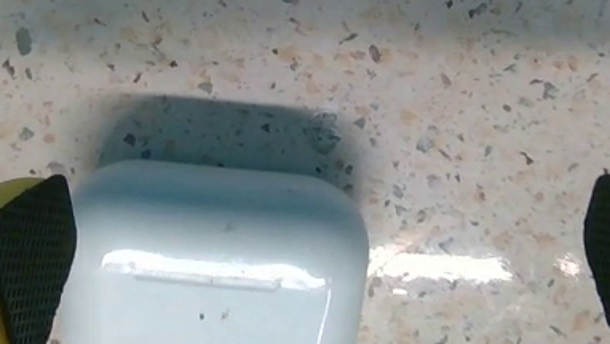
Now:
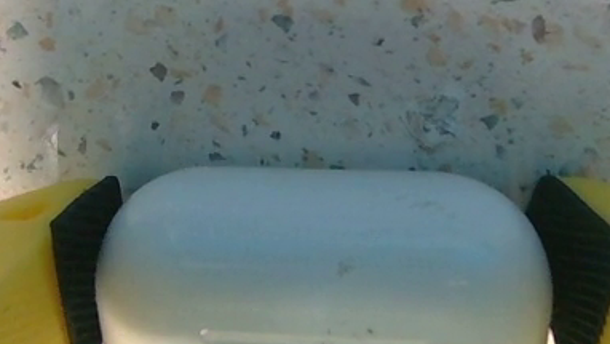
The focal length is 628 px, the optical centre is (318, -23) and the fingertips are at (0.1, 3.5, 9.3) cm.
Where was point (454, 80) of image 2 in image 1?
[328, 101]
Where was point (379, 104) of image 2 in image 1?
[283, 128]
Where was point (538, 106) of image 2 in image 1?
[389, 105]
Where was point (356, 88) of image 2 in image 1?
[265, 121]
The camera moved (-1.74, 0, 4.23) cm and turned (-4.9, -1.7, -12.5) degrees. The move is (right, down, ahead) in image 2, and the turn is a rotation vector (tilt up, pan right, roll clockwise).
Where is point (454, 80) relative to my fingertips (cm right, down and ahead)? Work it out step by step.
In image 1: (328, 101)
Lens distortion: small
Corrected for the turn = (328, 101) rotated by (4.9, 1.7, 12.5) degrees = (325, 48)
Parallax in x = 325 - 454 = -129 px
Pixels from centre = 325 - 318 = 7 px
Depth = (focal length * move right - pixels from centre * move ahead) / parallax = (628 * (-1.74) - 7 * 4.23) / (-129) = (-1092.72 - 29.61) / (-129) = -1122.33 / (-129) = 8.7 cm
Right of the camera = (x - centre x) * depth / focal length = (454 - 318) * 8.7 / 628 = 1.9 cm
Down from the camera = (y - centre y) * depth / focal length = (80 - (-23)) * 8.7 / 628 = 1.4 cm
From the fingertips = (right, down, depth) - fingertips = (1.9, 1.4, 8.7) - (0.1, 3.5, 9.3) = (1.8, -2.1, -0.6) cm
Between the fingers? no
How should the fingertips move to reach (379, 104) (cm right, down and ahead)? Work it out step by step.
In image 1: (283, 128)
Lens distortion: small
Corrected for the turn = (283, 128) rotated by (4.9, 1.7, 12.5) degrees = (276, 64)
Parallax in x = 276 - 379 = -103 px
Pixels from centre = 276 - 318 = -42 px
Depth = (focal length * move right - pixels from centre * move ahead) / parallax = (628 * (-1.74) - (-42) * 4.23) / (-103) = (-1092.72 - (-177.66)) / (-103) = -915.06 / (-103) = 8.9 cm
Right of the camera = (x - centre x) * depth / focal length = (379 - 318) * 8.9 / 628 = 0.9 cm
Down from the camera = (y - centre y) * depth / focal length = (104 - (-23)) * 8.9 / 628 = 1.8 cm
From the fingertips = (right, down, depth) - fingertips = (0.9, 1.8, 8.9) - (0.1, 3.5, 9.3) = (0.8, -1.7, -0.4) cm
Between the fingers? maybe
